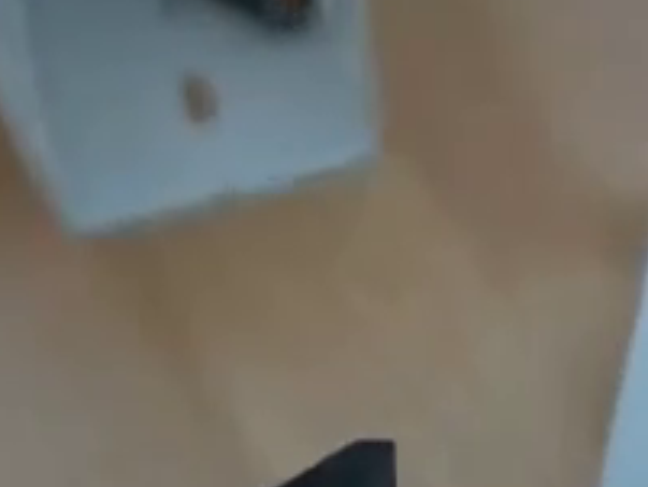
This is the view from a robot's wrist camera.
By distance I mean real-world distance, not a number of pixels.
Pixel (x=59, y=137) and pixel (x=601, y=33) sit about 10.8 centimeters from each other.
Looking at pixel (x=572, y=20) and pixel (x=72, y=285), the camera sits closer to pixel (x=72, y=285).
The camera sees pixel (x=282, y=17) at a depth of 20.5 centimeters.
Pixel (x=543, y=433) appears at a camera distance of 16.2 centimeters.
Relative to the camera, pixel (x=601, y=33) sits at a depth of 21.7 centimeters.
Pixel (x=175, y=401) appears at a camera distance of 17.3 centimeters.
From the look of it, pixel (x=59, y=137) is 20.1 centimeters from the camera.
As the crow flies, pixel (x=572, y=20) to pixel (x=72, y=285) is 11.3 centimeters.
